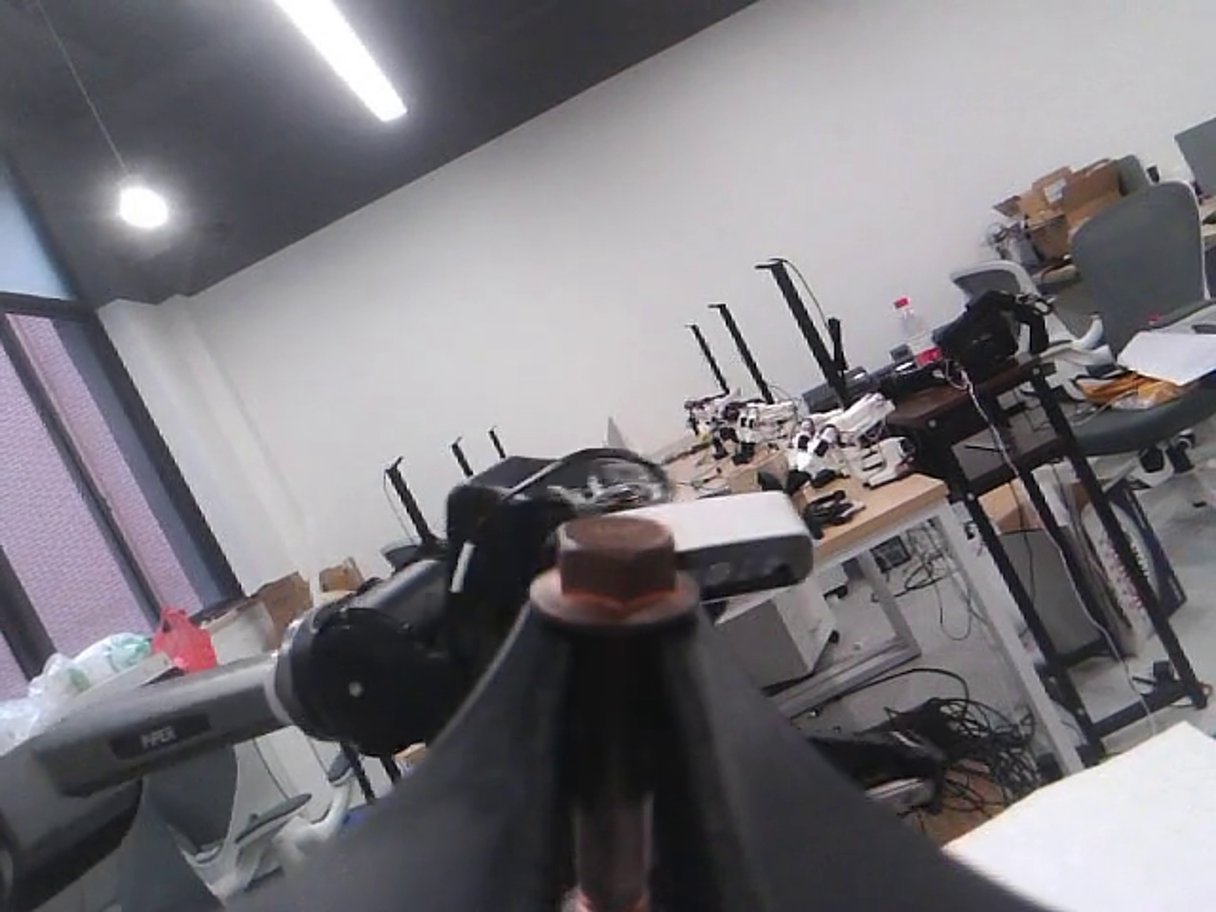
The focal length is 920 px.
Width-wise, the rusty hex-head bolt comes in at 0.5 inches.
